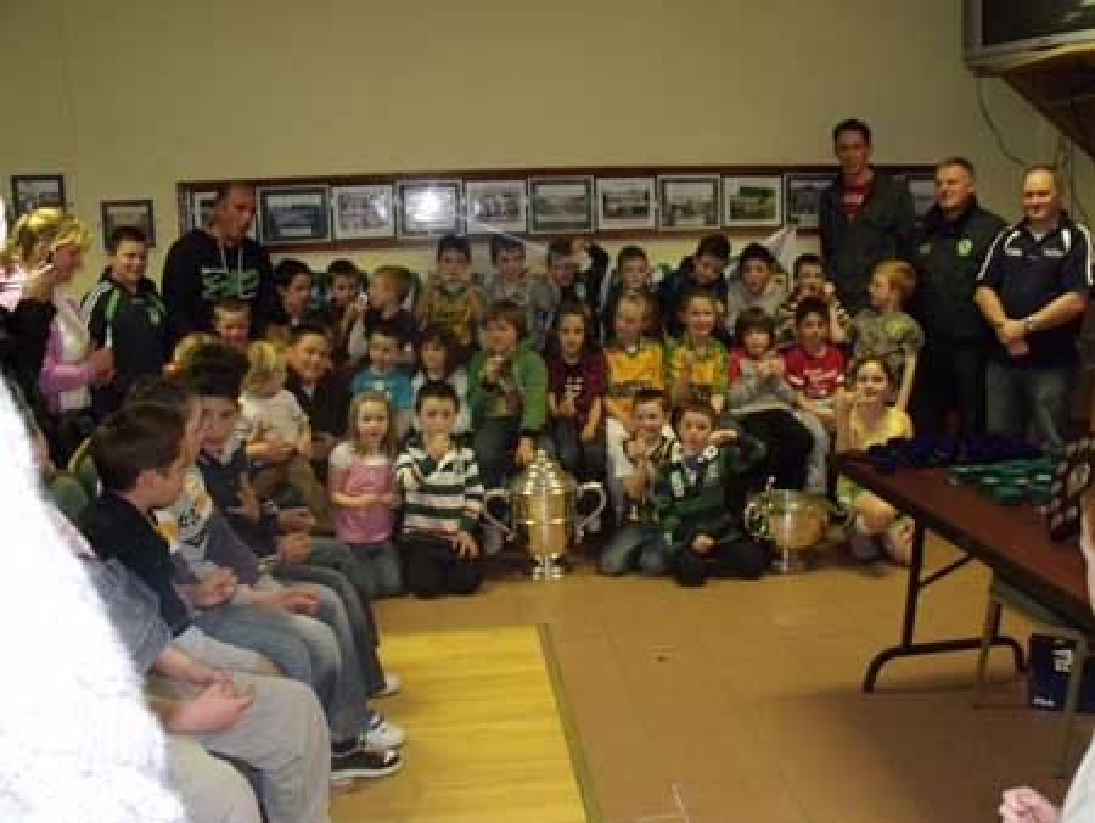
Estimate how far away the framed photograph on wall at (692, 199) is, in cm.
540.2
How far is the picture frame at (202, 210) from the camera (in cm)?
510.5
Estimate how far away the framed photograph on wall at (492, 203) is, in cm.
527.7
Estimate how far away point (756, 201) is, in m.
5.426
